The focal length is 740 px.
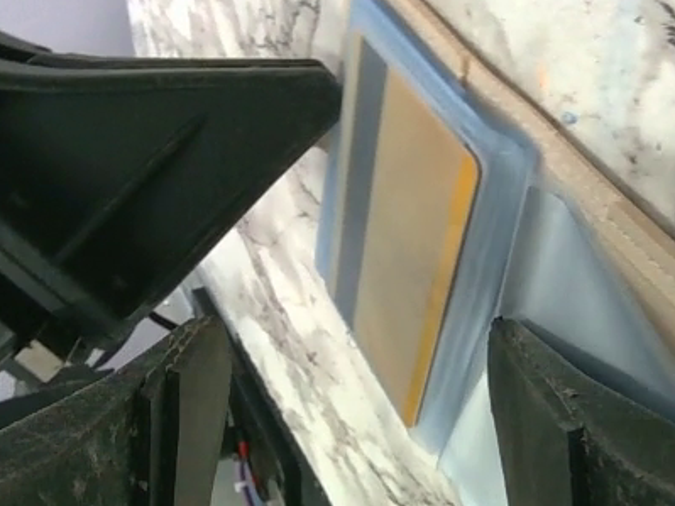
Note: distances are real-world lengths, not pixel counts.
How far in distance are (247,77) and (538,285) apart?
88mm

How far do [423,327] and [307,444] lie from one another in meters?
0.190

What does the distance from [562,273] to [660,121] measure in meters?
0.035

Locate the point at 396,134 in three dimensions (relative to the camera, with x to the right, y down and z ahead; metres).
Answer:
(0.014, -0.028, 0.171)

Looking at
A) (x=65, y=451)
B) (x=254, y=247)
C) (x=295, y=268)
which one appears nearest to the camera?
(x=65, y=451)

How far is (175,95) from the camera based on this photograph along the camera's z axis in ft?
0.578

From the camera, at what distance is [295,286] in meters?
0.302

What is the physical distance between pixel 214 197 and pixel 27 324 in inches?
2.04

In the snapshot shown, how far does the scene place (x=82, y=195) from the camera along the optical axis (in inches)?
6.96

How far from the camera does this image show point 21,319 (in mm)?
173

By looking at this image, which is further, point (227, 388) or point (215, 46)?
point (215, 46)

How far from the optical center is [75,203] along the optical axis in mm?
177

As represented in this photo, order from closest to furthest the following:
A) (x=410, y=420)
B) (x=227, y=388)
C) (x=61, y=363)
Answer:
(x=227, y=388), (x=61, y=363), (x=410, y=420)

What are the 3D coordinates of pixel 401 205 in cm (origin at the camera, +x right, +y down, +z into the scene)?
(1.6, -1.1, 17.7)

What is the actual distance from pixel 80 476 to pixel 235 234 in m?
0.309

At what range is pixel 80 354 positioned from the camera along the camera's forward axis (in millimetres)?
179

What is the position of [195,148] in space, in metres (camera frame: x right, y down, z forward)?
(-0.034, -0.025, 0.180)

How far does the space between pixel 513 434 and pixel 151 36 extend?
1.428ft

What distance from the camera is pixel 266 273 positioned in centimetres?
34.3

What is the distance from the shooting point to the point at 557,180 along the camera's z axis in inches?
4.86

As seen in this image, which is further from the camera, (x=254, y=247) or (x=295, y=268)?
(x=254, y=247)

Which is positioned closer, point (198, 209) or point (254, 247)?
point (198, 209)

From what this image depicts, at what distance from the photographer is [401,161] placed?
0.172m
